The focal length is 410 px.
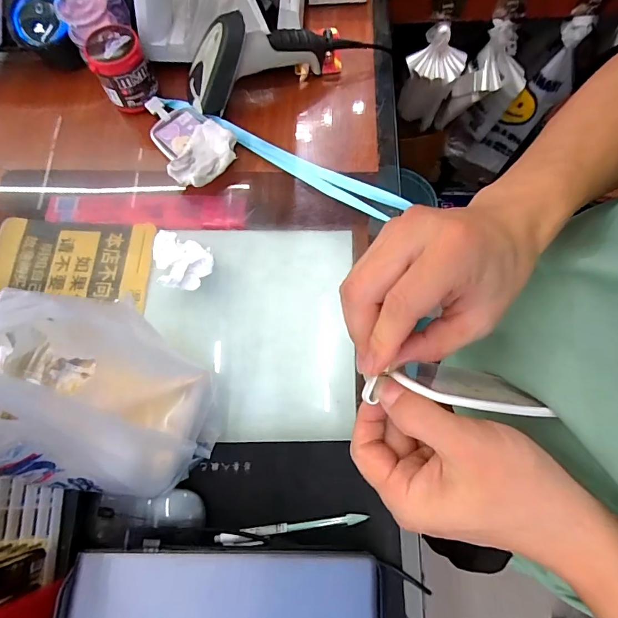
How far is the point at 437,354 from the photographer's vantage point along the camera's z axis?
9.40 inches

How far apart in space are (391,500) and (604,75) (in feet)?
1.076

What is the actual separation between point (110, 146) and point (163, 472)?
822mm

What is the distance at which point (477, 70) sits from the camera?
3.262 ft

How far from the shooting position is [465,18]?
87.9 cm

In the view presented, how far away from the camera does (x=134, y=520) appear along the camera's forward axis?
1.207 ft

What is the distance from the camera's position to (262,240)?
1.730 ft

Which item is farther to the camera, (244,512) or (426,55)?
(426,55)

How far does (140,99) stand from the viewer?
0.533 m

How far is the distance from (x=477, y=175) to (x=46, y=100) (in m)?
1.307

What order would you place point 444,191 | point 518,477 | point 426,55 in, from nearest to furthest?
point 518,477, point 426,55, point 444,191

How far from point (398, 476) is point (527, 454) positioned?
6.5 cm

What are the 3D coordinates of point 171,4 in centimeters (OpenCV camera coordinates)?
(-17.4, -38.4, 52.2)

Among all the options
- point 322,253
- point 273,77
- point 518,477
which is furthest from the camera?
point 273,77

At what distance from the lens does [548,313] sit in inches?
10.47

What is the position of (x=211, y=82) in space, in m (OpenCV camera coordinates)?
(-0.118, -0.273, 0.500)

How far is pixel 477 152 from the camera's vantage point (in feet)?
4.078

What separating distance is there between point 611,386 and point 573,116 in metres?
0.189

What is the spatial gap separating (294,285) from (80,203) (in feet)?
1.049

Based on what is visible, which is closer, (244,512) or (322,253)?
(244,512)

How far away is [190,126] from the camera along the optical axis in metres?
0.536

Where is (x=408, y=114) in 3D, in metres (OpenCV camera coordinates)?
(0.264, -0.516, 1.099)

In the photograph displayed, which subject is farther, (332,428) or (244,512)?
(332,428)
